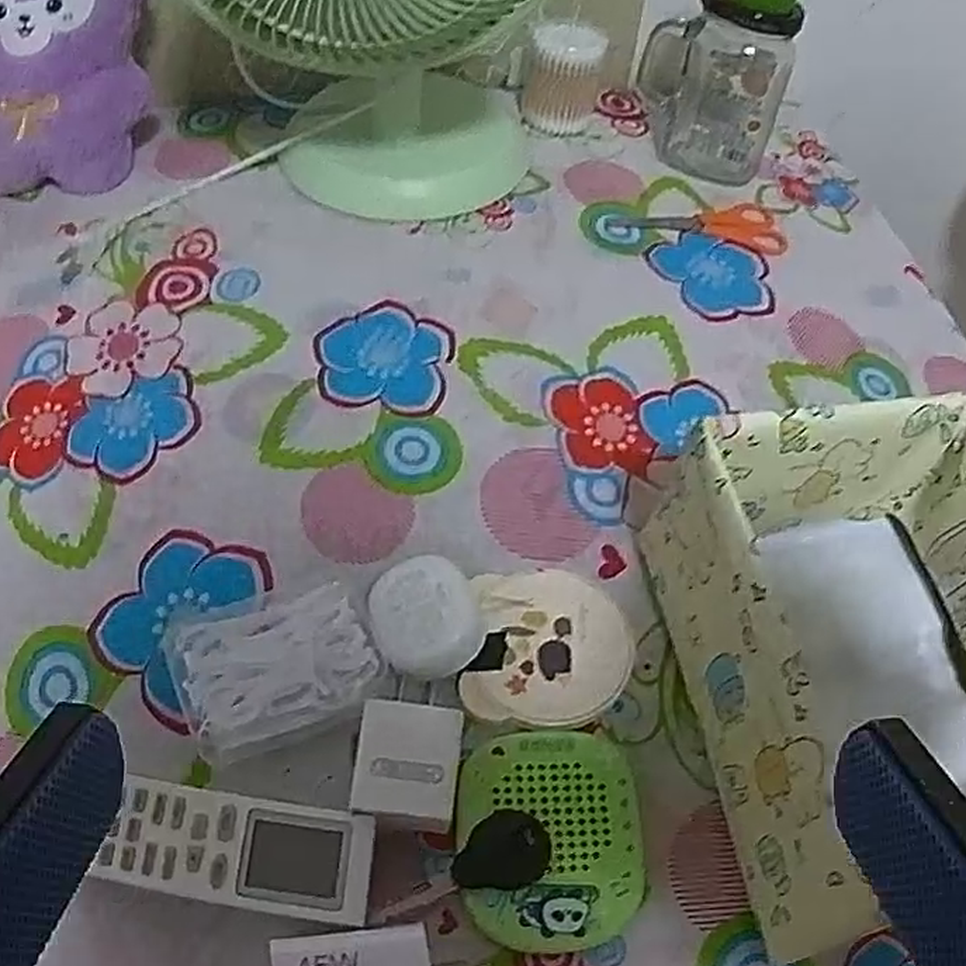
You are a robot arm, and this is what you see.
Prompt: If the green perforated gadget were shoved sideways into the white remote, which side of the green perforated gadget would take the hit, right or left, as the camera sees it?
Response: left

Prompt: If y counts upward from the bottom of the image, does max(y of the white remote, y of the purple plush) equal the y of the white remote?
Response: no

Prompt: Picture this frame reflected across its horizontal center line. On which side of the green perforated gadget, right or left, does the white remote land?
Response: left

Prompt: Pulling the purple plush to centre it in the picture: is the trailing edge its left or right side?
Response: left

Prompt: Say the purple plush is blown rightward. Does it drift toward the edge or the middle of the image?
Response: the middle

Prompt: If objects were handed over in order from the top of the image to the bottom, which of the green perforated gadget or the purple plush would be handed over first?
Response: the purple plush

